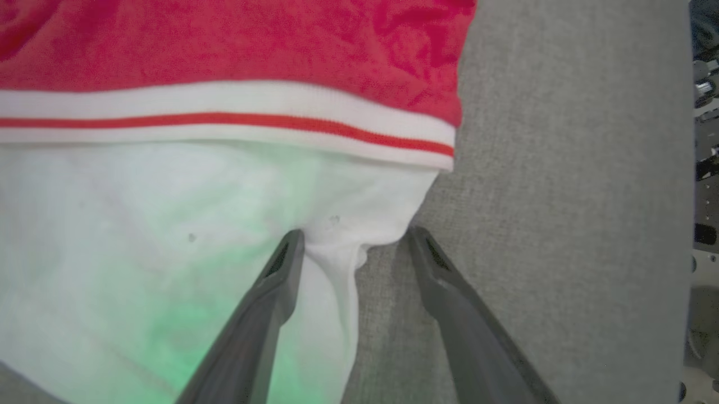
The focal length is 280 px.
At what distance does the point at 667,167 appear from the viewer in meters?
0.10

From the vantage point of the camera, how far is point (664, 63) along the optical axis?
10.0 cm

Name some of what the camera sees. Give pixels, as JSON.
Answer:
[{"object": "bare grey cushion", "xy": [561, 197]}]

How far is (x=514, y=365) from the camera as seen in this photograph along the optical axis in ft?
0.18

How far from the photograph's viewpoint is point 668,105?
9.9 cm
